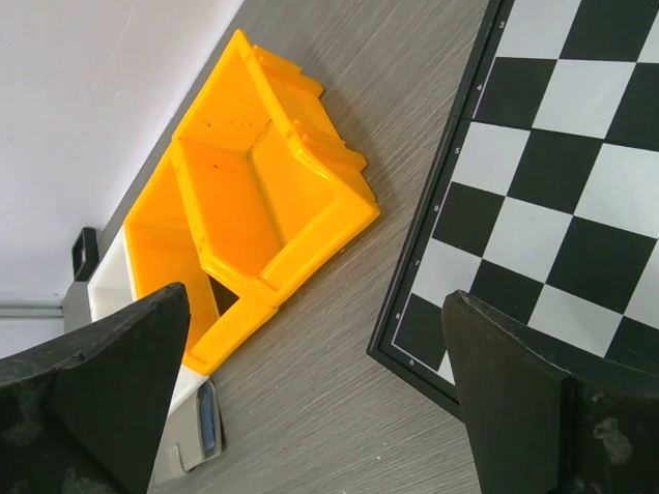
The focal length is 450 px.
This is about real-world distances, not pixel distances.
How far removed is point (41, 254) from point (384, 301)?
2.405 feet

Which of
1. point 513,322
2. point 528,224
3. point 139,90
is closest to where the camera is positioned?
point 513,322

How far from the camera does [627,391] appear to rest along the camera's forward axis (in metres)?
0.066

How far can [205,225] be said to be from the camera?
0.346m

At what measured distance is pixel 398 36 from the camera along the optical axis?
33.1 cm

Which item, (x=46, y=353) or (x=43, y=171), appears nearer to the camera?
(x=46, y=353)

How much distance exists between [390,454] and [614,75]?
0.254 meters

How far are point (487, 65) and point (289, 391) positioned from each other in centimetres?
28.3

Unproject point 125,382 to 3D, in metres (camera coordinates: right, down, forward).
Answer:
(-0.047, 0.031, 0.101)

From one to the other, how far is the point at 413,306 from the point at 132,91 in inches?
19.17

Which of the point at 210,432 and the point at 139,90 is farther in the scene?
the point at 139,90

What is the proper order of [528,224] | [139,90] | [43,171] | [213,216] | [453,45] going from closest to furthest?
1. [528,224]
2. [453,45]
3. [213,216]
4. [139,90]
5. [43,171]

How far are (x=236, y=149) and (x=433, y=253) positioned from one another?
0.242m

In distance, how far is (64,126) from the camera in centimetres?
58.2

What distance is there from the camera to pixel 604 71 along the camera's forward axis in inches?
8.35

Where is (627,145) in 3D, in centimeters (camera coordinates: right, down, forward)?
(13.4, -4.6, 20.2)

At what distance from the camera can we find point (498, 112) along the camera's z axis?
0.248m

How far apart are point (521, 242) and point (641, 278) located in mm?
55

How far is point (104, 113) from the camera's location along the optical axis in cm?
58.4

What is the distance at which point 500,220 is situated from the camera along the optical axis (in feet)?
0.790

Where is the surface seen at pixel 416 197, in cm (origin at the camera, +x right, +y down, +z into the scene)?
(5.9, -3.4, 30.7)

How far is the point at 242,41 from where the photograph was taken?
33.9 cm

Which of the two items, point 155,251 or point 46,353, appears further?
point 155,251
